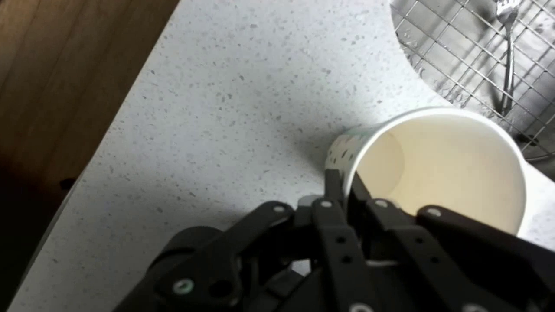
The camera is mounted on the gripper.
closer to viewer the surface at (82,81) vs the surface at (257,174): The surface at (257,174)
proximity winner the surface at (430,93) vs the surface at (337,218): The surface at (337,218)
larger camera distance the surface at (522,215) or the counter at (243,108): The counter at (243,108)
measured depth of the surface at (324,165): 10 in
